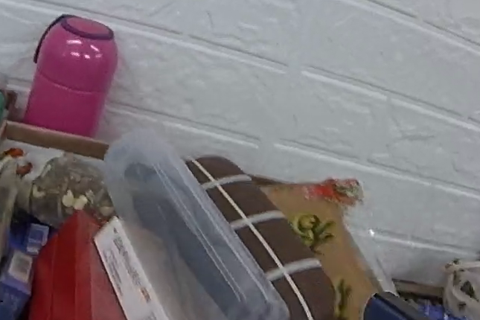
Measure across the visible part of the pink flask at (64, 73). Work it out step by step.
True size ~ 6.3 cm
Edge pixels: (33, 66), (111, 85)
Apparent size = sqrt((111 - 33)**2 + (85 - 66)**2) = 80 px
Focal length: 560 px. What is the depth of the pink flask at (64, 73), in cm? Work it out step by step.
Distance from the camera = focal length * true size / apparent size = 560 * 6.3 / 80 = 44.1 cm
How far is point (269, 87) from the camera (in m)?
0.50
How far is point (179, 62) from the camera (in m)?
0.48
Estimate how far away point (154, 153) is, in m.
0.30
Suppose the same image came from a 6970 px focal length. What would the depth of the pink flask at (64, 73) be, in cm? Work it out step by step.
Distance from the camera = focal length * true size / apparent size = 6970 * 6.3 / 80 = 548.9 cm
